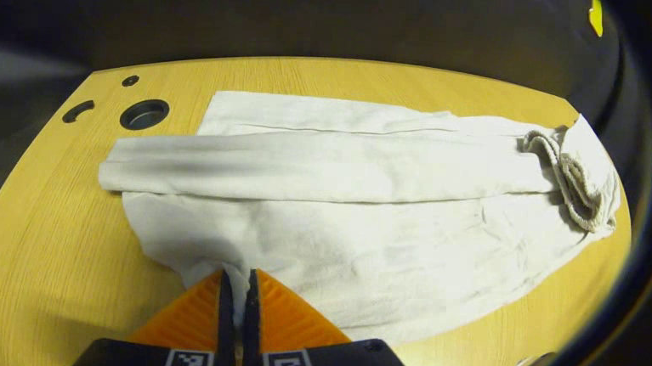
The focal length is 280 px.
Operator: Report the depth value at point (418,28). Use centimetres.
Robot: 29.7 cm
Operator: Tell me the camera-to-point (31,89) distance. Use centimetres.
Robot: 18.3 cm
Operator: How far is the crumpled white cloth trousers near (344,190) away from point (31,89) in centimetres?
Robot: 43.6 cm
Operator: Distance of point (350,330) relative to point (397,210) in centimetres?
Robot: 9.6 cm
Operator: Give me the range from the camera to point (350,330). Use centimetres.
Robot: 12.8 cm
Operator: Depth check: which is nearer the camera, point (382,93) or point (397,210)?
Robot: Point (397,210)
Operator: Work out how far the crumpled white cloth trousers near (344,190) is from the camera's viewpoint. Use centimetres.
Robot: 17.9 cm
